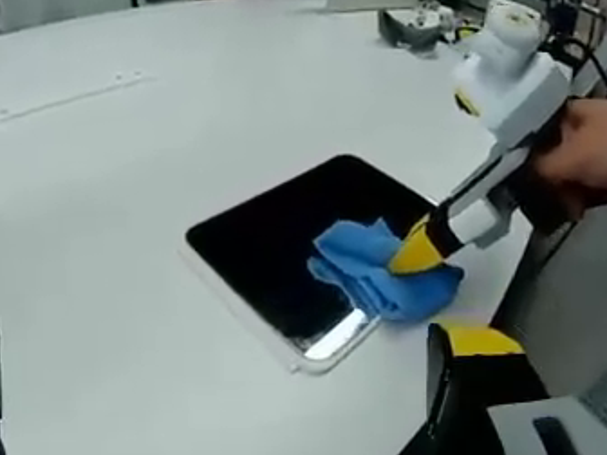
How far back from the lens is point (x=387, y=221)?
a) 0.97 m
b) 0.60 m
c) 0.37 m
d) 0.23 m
c
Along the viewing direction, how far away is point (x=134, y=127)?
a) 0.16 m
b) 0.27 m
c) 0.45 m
c
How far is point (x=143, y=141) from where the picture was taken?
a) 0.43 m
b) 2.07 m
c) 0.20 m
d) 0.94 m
a
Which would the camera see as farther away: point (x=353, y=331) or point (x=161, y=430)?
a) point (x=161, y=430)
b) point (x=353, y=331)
b
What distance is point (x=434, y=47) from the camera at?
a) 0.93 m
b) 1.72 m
a
